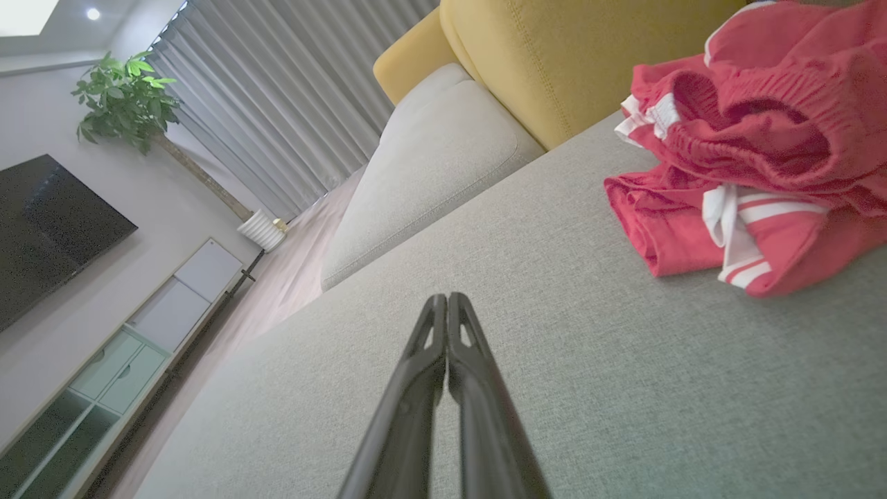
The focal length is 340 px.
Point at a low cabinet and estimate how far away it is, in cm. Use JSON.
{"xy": [139, 333], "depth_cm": 201.9}
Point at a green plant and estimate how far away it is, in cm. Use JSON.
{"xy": [125, 96], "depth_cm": 257.6}
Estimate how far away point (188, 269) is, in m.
2.44
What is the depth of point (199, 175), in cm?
317.2
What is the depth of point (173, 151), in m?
3.04
